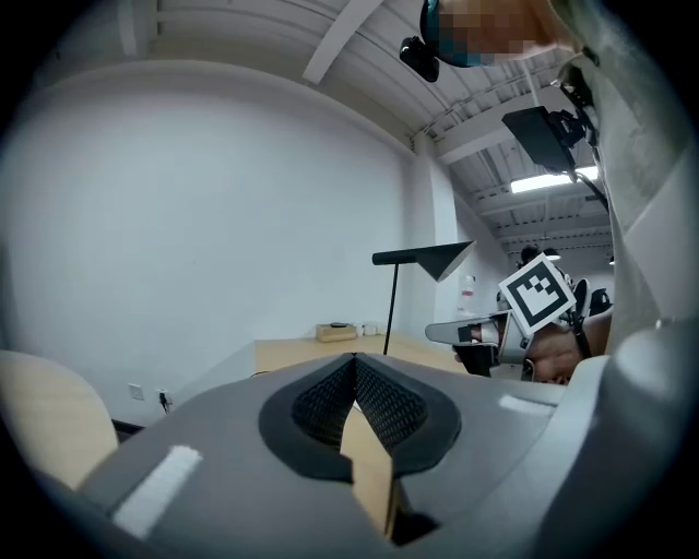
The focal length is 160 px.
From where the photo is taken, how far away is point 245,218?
800mm

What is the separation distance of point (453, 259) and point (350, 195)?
1.041 meters

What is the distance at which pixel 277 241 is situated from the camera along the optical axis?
905 mm

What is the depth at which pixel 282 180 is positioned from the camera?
907 millimetres

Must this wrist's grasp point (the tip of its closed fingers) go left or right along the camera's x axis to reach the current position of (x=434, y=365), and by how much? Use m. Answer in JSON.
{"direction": "right", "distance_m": 0.382}

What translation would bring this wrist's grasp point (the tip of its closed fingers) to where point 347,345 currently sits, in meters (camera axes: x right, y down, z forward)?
(-0.028, 0.341, 0.804)

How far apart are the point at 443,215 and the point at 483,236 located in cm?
274.0

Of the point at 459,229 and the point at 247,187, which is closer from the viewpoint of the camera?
the point at 247,187

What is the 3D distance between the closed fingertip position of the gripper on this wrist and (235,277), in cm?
91.3

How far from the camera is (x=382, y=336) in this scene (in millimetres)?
1124

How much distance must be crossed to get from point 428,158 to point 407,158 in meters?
0.249

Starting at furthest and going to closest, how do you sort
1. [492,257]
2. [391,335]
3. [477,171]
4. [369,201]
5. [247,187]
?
[492,257] > [477,171] > [369,201] > [391,335] > [247,187]

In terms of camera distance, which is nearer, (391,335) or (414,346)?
(414,346)

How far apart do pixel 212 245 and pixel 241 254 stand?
0.168 meters

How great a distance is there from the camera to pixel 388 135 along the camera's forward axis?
137.3 centimetres

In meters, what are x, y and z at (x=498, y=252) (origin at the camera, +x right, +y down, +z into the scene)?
(4.676, -0.791, 4.189)

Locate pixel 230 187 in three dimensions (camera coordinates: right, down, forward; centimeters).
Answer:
(-68.1, -51.4, 74.5)

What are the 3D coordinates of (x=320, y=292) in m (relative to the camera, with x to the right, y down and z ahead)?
(-0.197, 0.093, 1.047)

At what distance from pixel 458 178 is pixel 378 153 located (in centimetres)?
213.5

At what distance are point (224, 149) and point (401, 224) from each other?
1.510m

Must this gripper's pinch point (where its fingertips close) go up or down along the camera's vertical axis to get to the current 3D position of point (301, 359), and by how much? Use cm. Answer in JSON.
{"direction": "down", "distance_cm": 31.3}

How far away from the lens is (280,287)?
90.7cm

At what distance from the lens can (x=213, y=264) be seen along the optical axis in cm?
71.1

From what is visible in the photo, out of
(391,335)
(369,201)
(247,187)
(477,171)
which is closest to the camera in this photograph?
(247,187)

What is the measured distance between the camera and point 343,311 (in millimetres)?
1135

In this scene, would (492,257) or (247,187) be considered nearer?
(247,187)

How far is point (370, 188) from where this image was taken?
51.42 inches
